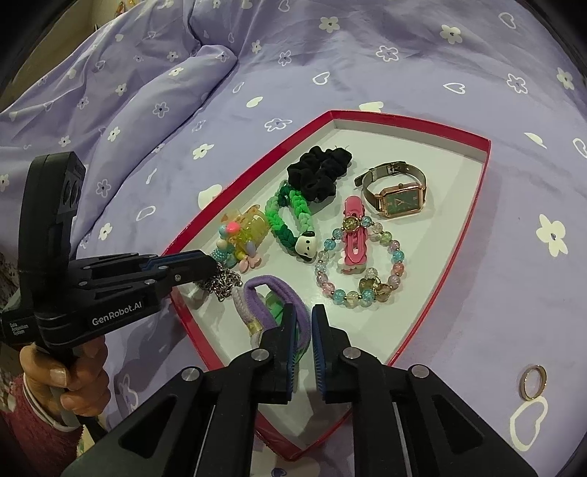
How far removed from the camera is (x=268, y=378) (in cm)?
7.1

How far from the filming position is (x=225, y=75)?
0.495 meters

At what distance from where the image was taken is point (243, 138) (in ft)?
1.029

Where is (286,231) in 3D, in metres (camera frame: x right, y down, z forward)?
(-0.010, -0.016, 0.178)

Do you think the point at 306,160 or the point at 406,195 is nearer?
the point at 406,195

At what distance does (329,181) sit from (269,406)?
0.178 metres

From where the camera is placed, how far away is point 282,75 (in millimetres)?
380

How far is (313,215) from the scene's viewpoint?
19.3 centimetres

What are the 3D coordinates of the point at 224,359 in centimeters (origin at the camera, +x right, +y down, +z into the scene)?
(-5.2, 7.5, 13.9)

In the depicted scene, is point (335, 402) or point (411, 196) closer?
point (335, 402)

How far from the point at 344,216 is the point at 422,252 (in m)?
0.062

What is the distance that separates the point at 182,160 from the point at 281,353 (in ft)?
1.310

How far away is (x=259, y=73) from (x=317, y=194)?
0.463 m

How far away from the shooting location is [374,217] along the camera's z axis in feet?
0.555

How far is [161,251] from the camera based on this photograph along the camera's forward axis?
228 millimetres

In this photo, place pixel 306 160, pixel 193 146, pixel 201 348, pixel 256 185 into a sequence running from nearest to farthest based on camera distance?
pixel 201 348
pixel 306 160
pixel 256 185
pixel 193 146

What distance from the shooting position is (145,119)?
1.320 feet
